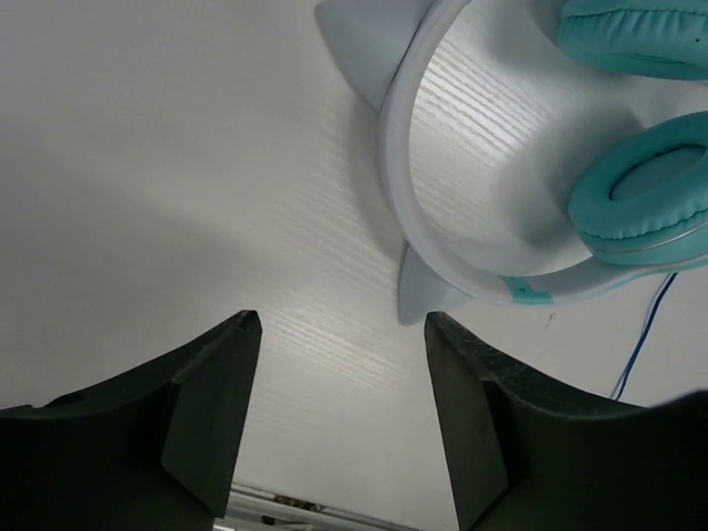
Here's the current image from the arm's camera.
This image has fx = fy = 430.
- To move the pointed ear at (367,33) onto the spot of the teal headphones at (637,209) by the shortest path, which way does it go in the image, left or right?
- Right
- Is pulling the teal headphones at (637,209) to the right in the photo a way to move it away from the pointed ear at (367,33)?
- Yes
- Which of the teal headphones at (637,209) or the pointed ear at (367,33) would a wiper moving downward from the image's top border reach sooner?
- The pointed ear
